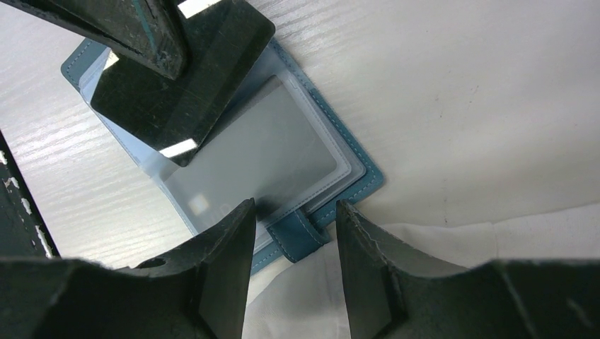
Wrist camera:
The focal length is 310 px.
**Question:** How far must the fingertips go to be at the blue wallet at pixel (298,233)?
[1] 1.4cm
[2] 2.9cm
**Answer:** [1]

